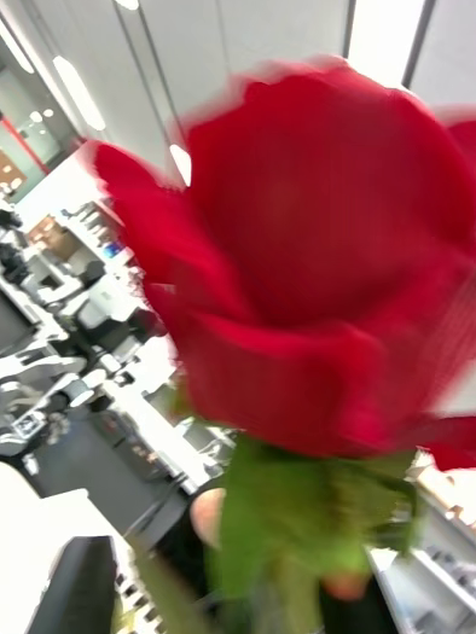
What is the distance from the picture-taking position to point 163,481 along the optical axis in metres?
5.178

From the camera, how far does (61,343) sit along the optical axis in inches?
87.93

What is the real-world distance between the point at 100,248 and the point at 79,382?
4.785 meters

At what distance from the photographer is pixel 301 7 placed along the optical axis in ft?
8.279

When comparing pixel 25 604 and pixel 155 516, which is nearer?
pixel 25 604

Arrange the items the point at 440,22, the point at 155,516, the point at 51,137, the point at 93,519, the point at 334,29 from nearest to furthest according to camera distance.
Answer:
the point at 93,519 → the point at 440,22 → the point at 334,29 → the point at 155,516 → the point at 51,137

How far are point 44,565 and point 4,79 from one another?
706.6 cm

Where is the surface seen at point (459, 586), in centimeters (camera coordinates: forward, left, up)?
(478.8, -221.3, -269.9)

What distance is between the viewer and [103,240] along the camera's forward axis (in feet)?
21.491

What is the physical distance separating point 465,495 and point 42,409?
4.811 m

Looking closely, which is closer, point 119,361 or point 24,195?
point 119,361

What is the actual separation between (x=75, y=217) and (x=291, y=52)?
15.140ft

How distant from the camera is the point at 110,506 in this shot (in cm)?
360.1

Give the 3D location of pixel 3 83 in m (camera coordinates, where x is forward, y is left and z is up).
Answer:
(6.159, 3.149, 3.133)

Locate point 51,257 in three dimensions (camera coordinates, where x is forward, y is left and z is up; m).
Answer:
(6.561, 2.628, 0.835)

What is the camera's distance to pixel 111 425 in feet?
17.100

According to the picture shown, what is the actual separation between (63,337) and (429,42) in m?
2.124

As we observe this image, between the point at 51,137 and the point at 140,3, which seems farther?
the point at 51,137

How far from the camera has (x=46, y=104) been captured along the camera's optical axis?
257.39 inches

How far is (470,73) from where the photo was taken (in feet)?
6.757

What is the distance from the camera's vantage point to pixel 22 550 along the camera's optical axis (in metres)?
0.703

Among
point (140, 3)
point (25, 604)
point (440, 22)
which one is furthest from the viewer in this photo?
point (140, 3)

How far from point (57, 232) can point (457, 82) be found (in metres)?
5.717
